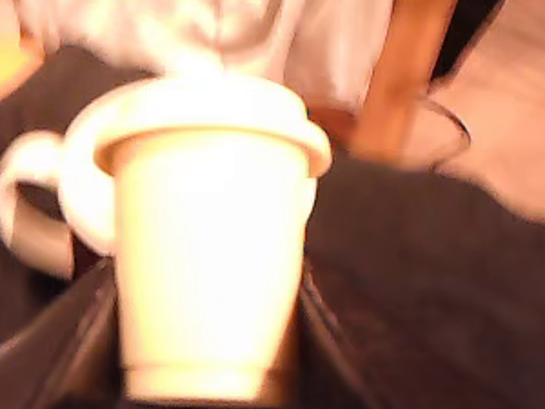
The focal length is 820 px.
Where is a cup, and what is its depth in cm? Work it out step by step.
Position in the image: (184, 177)
Edge pixels: (125, 376), (180, 77)
Span in the image = √((180 − 125)² + (376 − 77)²) = 304 px
True span ≈ 4.2 cm
Depth = focal length × true span ÷ span in the image = 820 × 4.2 ÷ 304 = 11.3 cm
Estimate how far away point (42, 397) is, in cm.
8.5
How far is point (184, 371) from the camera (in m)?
0.107
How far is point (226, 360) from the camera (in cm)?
10.7
